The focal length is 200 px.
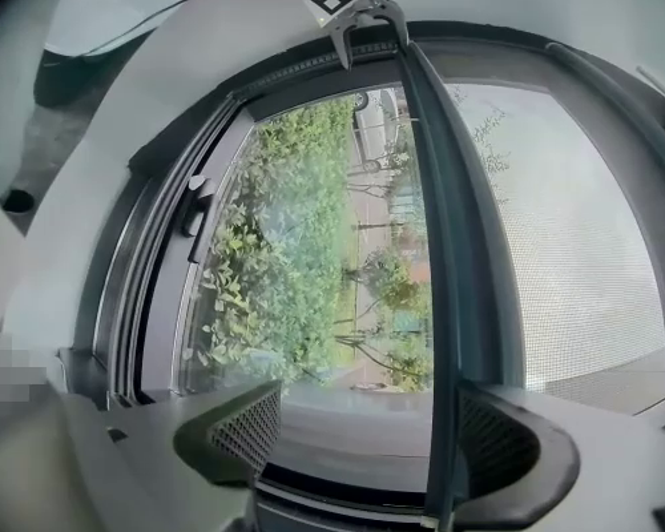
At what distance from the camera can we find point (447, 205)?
0.096m

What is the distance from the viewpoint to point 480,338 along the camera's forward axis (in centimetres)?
7.2

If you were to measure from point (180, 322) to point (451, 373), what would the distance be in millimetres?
369

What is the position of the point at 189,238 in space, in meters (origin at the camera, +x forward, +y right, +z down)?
(0.329, -0.253, -0.051)

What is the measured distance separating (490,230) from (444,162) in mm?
50

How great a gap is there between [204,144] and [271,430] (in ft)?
1.623

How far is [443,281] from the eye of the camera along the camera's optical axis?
0.088m

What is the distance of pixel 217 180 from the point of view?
386 millimetres

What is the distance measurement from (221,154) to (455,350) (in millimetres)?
522

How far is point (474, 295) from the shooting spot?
0.080 metres

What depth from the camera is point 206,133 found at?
37.0 centimetres

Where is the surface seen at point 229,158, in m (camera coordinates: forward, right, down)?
(0.416, -0.234, -0.239)

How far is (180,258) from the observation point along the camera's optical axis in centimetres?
31.4

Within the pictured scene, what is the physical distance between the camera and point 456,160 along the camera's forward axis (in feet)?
0.332

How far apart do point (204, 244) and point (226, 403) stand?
0.303 meters

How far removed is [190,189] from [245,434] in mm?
417

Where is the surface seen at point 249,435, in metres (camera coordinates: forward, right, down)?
(0.057, -0.032, 0.059)

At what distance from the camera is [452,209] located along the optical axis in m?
0.095
